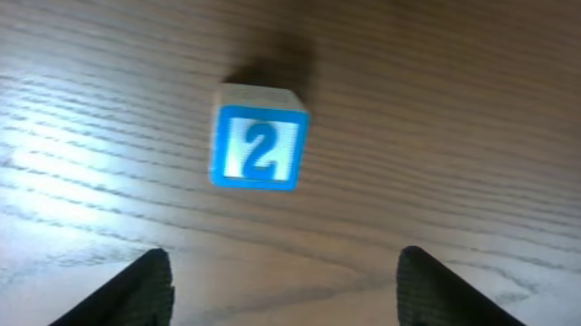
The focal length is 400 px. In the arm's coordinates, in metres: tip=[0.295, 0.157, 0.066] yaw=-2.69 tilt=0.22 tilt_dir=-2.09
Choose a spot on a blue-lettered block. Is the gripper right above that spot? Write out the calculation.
Blue-lettered block: at (262, 116)
Spot straight below the gripper: (255, 191)
Offset right in the picture: about 0.002 m
Offset up in the picture: about 0.028 m
Picture right, in the arm's axes = (cos(yaw), sin(yaw)) = (cos(-2.69), sin(-2.69)) = (-0.900, -0.436)
Picture up, in the arm's axes = (-sin(yaw), cos(yaw)) = (0.436, -0.900)
Move = offset right * picture right + offset up * picture up = 0.002 * (-0.900, -0.436) + 0.028 * (0.436, -0.900) = (0.010, -0.026) m
Target = tip + move = (0.295, 0.157) + (0.010, -0.026) = (0.305, 0.131) m
Distance to move = sqrt(0.010^2 + (-0.026)^2) = 0.028 m
Lined up (within 0.02 m)? 0.028 >= 0.02, so no
